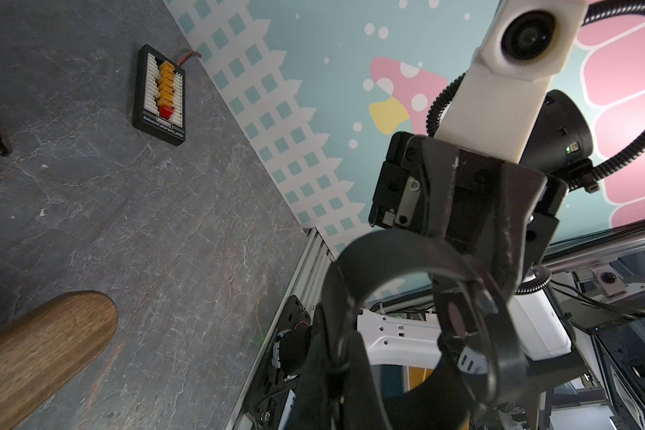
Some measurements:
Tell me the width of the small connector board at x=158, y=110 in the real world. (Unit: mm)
70 millimetres
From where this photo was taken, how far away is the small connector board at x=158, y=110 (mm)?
405 millimetres
